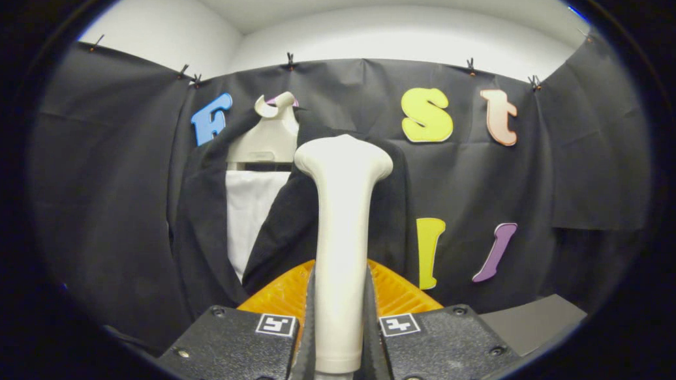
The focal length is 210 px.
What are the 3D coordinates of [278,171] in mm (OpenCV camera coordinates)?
(-87, -31, 301)

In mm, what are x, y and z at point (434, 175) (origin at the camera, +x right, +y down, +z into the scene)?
(320, -51, 644)

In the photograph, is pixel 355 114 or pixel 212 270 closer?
pixel 212 270

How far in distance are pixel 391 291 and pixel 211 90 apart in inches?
46.63

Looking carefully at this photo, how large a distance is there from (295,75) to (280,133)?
2.302 feet

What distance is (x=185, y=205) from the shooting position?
26.8cm

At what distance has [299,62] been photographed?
797 mm

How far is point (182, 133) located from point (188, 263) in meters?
0.851

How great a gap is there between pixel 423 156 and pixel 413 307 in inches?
25.76

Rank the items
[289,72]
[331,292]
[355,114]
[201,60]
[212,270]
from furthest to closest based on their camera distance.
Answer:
[201,60] → [289,72] → [355,114] → [212,270] → [331,292]

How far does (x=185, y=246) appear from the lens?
28.1 cm

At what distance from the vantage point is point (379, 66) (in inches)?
28.06

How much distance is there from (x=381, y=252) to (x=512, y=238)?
735 millimetres

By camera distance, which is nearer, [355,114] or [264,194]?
[264,194]

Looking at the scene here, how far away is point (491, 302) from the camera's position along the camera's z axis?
23.19 inches

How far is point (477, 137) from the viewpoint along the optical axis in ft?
2.015

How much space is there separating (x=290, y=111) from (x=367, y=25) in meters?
1.346

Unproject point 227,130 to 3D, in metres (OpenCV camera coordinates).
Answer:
(-0.193, -0.116, 0.314)

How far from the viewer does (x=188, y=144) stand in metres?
0.806

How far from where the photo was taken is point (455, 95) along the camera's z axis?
64.0cm

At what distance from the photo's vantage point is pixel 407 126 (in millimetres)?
673

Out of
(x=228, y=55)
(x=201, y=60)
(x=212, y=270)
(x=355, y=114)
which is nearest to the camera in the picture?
(x=212, y=270)
